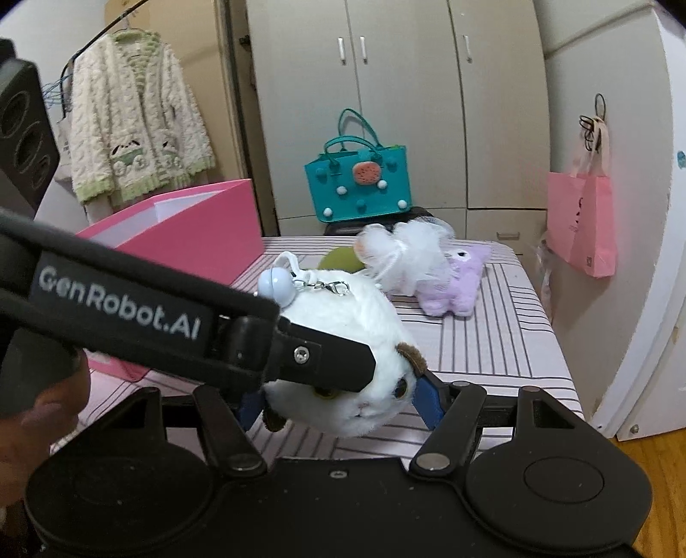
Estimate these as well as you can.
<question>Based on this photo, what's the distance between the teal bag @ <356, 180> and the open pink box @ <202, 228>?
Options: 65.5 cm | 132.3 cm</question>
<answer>65.5 cm</answer>
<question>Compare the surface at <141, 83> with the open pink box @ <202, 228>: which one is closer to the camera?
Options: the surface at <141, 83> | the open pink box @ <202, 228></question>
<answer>the open pink box @ <202, 228></answer>
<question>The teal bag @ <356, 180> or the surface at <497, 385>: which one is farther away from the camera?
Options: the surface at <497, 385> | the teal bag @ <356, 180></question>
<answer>the teal bag @ <356, 180></answer>
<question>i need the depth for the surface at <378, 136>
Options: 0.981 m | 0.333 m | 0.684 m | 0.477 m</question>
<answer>0.981 m</answer>
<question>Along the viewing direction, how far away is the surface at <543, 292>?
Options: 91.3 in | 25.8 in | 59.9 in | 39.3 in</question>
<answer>39.3 in</answer>
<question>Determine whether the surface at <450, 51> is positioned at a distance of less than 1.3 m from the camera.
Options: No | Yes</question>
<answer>Yes</answer>
